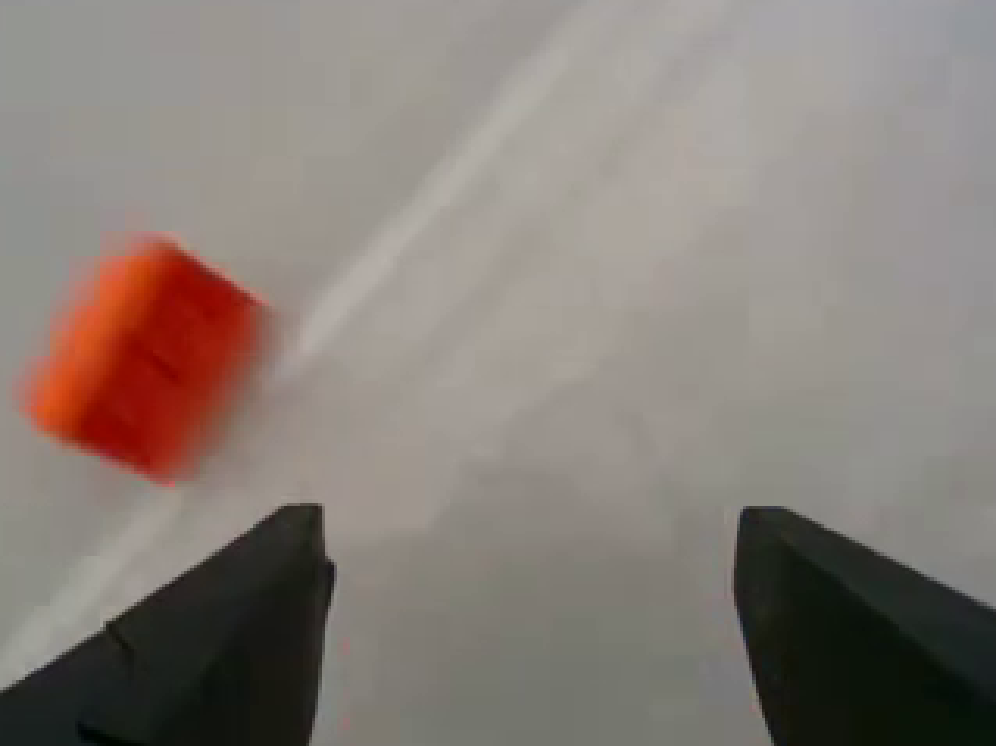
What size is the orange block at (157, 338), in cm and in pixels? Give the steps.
Real size ~ 4.6 cm
Edge pixels: (96, 454), (198, 264)
Size in the image = sqrt((198 - 96)**2 + (454 - 264)**2) = 216 px
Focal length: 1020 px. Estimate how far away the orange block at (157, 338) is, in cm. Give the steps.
Depth = focal length * real size / size in the image = 1020 * 4.6 / 216 = 21.7 cm
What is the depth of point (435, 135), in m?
0.25
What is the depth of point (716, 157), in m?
0.24
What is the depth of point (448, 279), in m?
0.24
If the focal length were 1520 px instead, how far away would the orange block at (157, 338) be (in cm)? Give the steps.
Depth = focal length * real size / size in the image = 1520 * 4.6 / 216 = 32.4 cm
